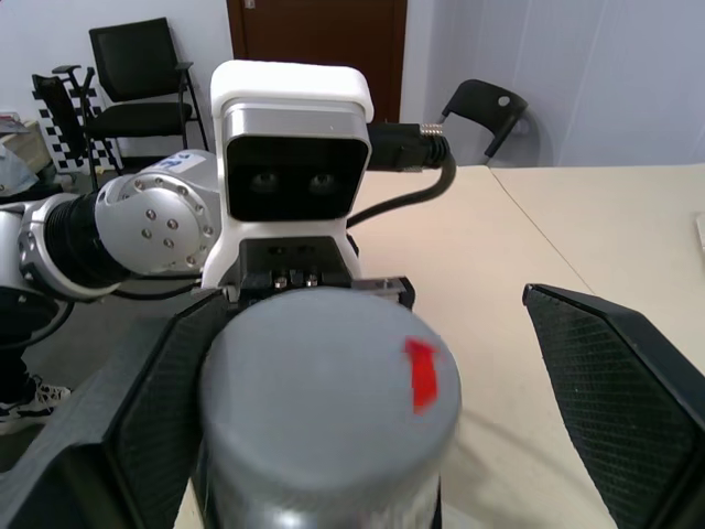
Pixel [271, 173] sits deeper in the scene than pixel [590, 391], by 6 cm.
The camera's distance to pixel [260, 284] is greater than its distance to pixel [624, 475] by 7 cm.
From the lens, pixel [242, 151] is about 12 cm away.
From the lens, pixel [313, 505] is about 6 cm away.
Along the camera's viewing axis, pixel [215, 351] is 8 cm out.
